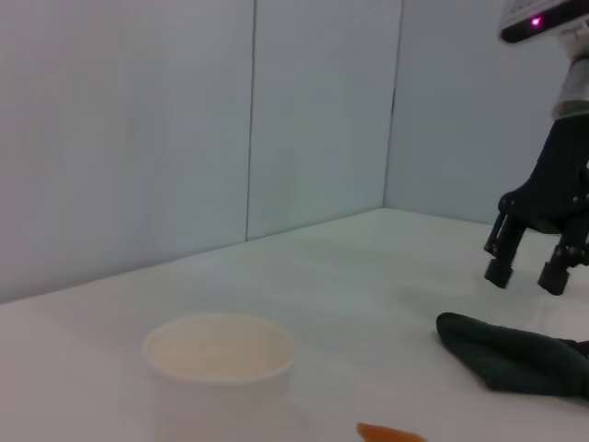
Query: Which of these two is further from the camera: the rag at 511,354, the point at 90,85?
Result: the point at 90,85
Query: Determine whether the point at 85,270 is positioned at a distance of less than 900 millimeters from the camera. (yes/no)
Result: yes
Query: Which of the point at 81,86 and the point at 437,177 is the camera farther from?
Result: the point at 437,177
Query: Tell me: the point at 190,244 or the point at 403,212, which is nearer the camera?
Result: the point at 190,244
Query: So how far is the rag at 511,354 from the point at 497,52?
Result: around 622 millimeters
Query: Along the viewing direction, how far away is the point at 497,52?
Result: around 904 millimeters
